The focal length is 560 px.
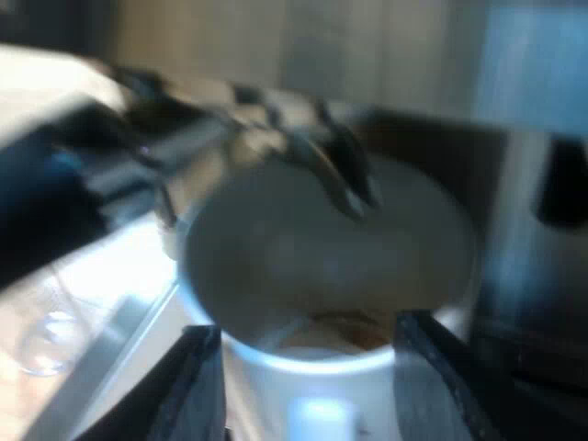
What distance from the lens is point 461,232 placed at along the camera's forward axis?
15.5 centimetres

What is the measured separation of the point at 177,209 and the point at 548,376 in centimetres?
16.1

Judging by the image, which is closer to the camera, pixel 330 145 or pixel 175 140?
pixel 175 140

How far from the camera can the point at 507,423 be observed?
72 millimetres

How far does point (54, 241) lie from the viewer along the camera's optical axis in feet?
0.343

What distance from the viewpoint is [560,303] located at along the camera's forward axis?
0.695 feet

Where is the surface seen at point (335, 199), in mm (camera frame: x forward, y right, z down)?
(148, 9, -8)

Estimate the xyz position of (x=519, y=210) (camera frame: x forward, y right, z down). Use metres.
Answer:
(0.187, 0.072, -0.007)

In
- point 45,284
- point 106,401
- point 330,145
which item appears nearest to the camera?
point 330,145

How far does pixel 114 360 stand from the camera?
0.240 meters

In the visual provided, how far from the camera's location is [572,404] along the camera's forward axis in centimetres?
21.2

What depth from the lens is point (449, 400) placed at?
0.285 feet

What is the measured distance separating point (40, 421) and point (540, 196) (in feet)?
0.674

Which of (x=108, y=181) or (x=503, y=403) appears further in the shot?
(x=108, y=181)

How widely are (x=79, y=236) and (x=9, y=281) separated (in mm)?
14

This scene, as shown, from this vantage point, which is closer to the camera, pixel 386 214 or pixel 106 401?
pixel 386 214

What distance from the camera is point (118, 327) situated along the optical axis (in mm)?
254

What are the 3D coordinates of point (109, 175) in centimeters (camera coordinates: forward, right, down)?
(10.5, -3.6, -1.0)

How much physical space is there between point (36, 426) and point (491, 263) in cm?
18.7

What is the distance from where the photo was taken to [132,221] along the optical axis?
112mm

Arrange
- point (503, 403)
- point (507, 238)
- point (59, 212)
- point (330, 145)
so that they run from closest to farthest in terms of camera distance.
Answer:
point (503, 403) → point (59, 212) → point (330, 145) → point (507, 238)

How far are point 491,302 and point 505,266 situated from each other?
2.3 centimetres

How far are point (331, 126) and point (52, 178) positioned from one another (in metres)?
0.064
